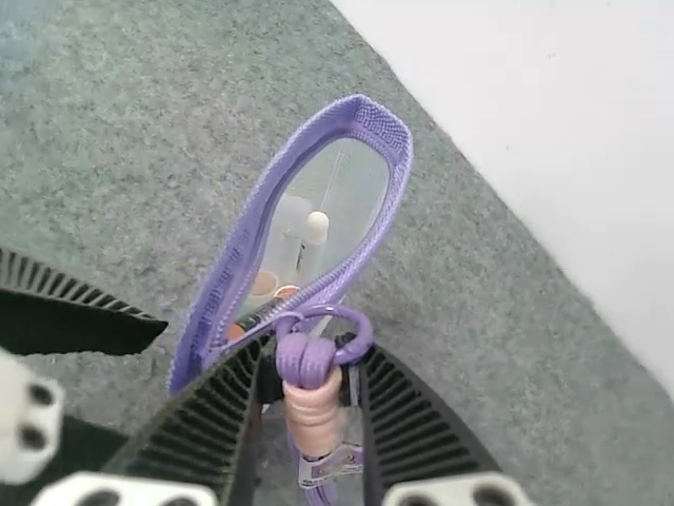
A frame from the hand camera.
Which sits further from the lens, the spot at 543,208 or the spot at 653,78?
The spot at 543,208 is the farther one.

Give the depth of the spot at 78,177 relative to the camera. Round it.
Maybe 0.33 m.

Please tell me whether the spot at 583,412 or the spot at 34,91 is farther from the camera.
Farther: the spot at 583,412

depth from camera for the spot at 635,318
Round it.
Roughly 0.45 m.

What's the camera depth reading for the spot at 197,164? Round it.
Somewhere near 0.37 m.

